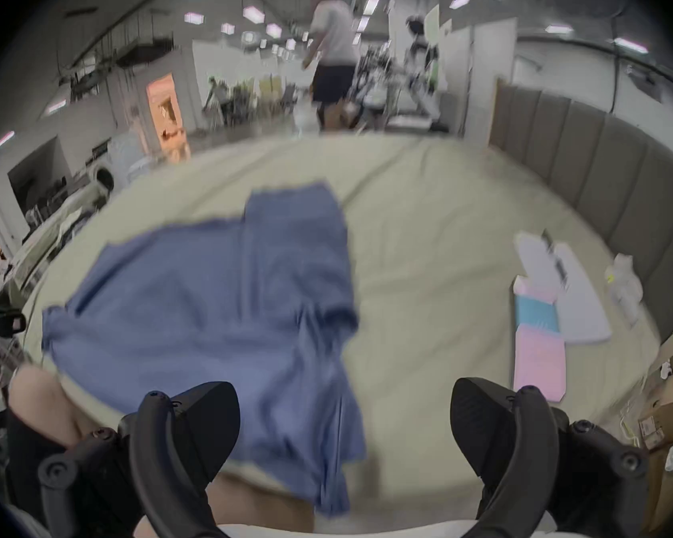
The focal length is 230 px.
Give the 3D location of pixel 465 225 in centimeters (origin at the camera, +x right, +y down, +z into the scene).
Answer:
(22.6, -7.8, 35.4)

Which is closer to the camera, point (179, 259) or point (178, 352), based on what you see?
point (178, 352)

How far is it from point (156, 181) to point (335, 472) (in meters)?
1.179

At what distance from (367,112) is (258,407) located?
514.5 centimetres

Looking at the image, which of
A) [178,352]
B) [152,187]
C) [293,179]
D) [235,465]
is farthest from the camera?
[152,187]

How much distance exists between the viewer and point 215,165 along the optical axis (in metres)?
0.727

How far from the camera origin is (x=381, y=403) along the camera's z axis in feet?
0.574

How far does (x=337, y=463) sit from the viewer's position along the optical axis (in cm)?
13.4

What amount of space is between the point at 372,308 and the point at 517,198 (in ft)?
1.666

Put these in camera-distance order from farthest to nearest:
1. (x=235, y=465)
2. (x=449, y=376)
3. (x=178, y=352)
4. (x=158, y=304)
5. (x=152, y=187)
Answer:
(x=152, y=187)
(x=158, y=304)
(x=178, y=352)
(x=449, y=376)
(x=235, y=465)

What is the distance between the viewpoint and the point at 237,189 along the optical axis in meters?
0.510

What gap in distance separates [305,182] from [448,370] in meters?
0.466

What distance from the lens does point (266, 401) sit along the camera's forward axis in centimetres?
17.2

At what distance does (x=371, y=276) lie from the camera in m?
0.283

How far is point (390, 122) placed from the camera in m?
2.152

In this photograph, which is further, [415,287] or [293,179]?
[293,179]

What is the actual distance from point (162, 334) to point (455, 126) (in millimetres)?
3984

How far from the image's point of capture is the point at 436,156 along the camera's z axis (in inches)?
25.11

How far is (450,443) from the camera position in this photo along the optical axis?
0.140 m

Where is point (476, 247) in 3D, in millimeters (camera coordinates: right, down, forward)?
(220, -36, 313)

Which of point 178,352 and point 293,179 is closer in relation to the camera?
point 178,352

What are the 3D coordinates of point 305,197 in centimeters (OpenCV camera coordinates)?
(-5.6, -13.0, 40.1)

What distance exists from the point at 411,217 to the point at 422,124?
7.669ft
